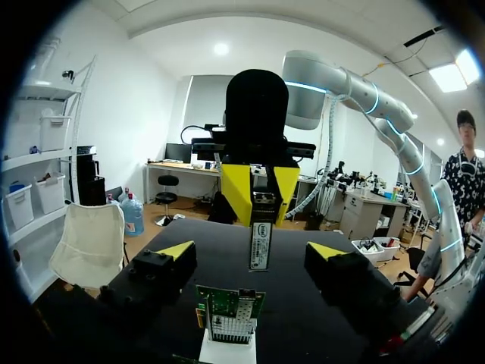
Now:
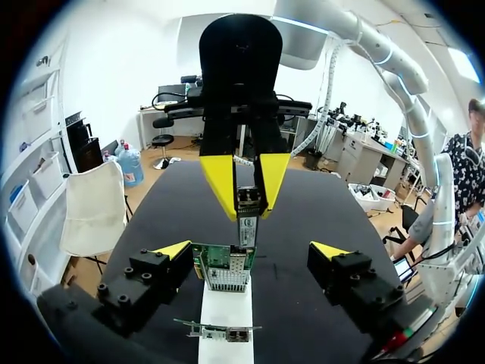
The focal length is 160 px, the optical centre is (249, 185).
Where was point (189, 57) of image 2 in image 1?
[196, 114]
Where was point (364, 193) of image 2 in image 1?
[368, 247]
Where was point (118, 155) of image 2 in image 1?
[121, 202]
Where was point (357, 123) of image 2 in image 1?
[356, 180]
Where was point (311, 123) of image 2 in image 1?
[312, 186]
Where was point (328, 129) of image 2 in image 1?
[328, 190]
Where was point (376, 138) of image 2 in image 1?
[375, 191]
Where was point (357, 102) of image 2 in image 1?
[354, 160]
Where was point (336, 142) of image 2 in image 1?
[337, 203]
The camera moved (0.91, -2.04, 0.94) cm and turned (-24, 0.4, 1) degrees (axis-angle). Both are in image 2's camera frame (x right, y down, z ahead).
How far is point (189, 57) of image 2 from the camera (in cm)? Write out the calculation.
In image 1: (196, 114)
Lens distortion: too large to triangulate
Depth by eye ≈ 204.9 cm
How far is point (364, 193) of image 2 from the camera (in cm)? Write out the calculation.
In image 1: (368, 247)
Lens distortion: too large to triangulate
Depth by eye ≈ 157.7 cm
